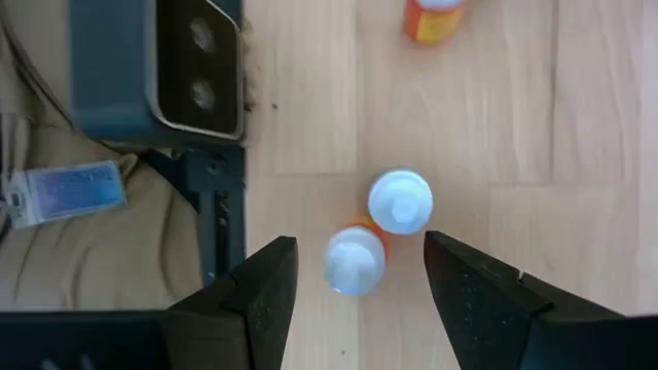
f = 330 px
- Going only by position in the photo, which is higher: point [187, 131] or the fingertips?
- Point [187, 131].
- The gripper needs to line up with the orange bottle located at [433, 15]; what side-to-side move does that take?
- 2.0 centimetres right.
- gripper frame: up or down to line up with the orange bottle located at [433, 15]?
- Up.
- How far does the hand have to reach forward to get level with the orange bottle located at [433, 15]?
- 1.4 centimetres.
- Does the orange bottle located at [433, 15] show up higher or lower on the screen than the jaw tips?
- Higher.
